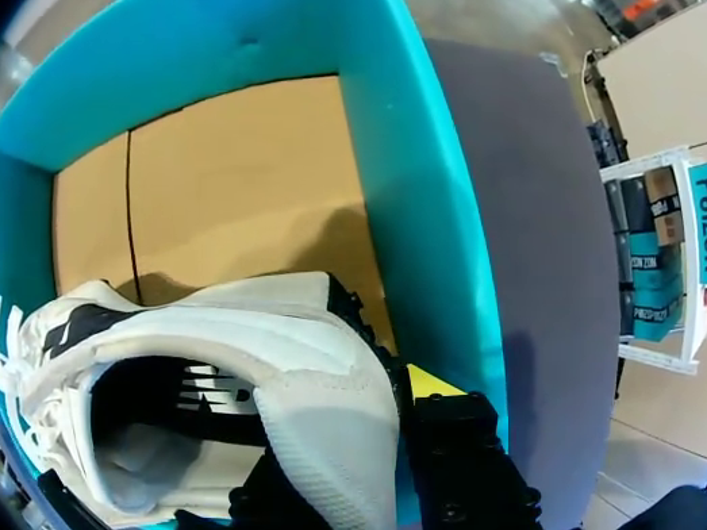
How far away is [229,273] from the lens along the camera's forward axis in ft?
0.674

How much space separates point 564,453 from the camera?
0.810 ft

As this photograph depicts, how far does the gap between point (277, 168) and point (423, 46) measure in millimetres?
153

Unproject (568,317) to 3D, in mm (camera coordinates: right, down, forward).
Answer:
(232, 59, 242)

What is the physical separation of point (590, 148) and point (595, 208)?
0.283 ft

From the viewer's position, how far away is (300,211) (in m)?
0.211

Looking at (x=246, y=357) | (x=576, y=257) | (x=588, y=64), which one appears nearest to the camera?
(x=246, y=357)

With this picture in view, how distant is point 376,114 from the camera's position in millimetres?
138

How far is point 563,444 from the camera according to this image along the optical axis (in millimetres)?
246

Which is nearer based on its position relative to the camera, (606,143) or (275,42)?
(275,42)

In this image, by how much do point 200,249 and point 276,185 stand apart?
0.078 metres

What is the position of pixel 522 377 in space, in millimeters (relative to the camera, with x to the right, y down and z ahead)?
(168, 116, 235)

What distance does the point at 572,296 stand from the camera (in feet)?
0.797

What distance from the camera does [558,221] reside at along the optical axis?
243 mm

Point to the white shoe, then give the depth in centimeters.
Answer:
[207, 350], 7.6 centimeters

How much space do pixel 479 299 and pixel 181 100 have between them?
271 mm

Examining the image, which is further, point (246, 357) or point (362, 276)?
point (362, 276)

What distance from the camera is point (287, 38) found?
158 millimetres
